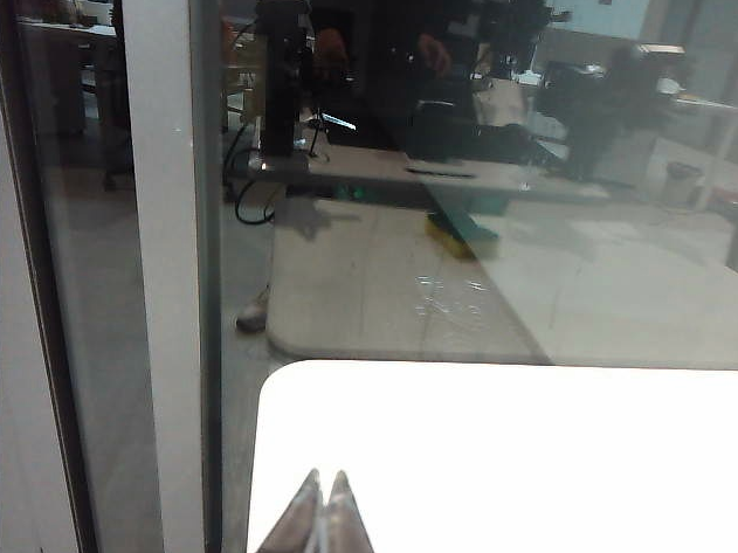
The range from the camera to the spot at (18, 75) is 13 inches.
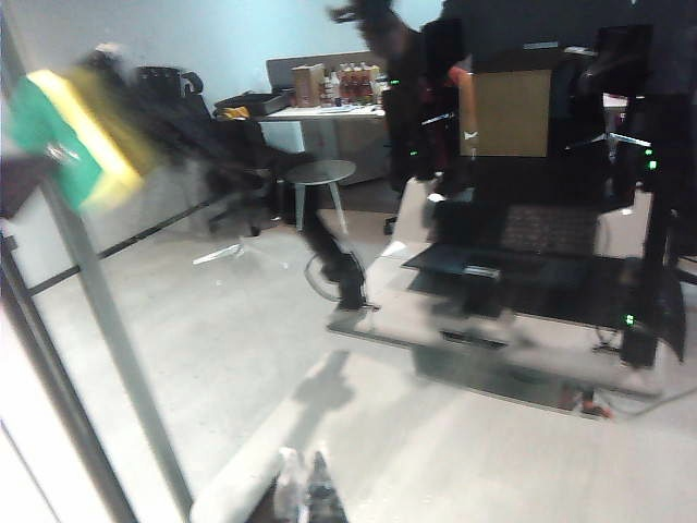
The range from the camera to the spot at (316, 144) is 160 inches.
